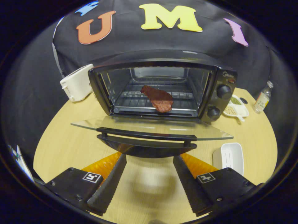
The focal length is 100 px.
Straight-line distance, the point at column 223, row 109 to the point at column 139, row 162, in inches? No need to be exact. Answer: Roughly 10 in.
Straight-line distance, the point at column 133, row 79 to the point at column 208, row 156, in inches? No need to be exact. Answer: Roughly 17 in.
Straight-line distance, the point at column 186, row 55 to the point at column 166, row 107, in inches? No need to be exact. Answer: Roughly 6 in.
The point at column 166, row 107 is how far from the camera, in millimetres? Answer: I'd estimate 250 mm.
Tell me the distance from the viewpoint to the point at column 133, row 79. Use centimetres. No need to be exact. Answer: 43 cm or so.
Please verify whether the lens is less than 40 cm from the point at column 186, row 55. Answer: yes
